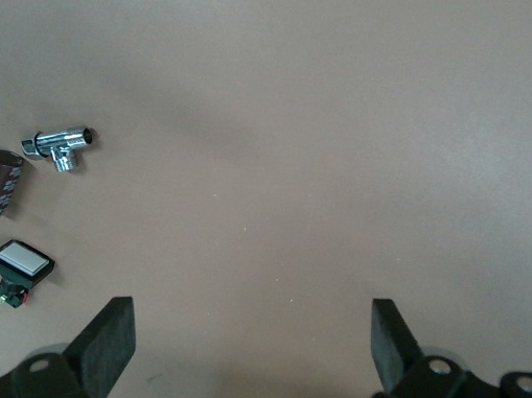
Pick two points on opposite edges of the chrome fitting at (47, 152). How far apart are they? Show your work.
Actual size ≈ 5.1 cm
Opposite edges: (26, 155), (84, 147)
Apparent size = √((84 - 26)² + (155 - 147)²) = 59 px
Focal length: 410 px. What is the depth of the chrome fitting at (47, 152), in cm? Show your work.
Distance from the camera = focal length × actual size / apparent size = 410 × 5.1 / 59 = 35.4 cm
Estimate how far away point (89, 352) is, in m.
0.116
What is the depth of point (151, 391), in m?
0.430
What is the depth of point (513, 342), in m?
0.383
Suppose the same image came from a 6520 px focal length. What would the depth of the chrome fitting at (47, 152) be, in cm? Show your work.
Distance from the camera = focal length × actual size / apparent size = 6520 × 5.1 / 59 = 563.6 cm
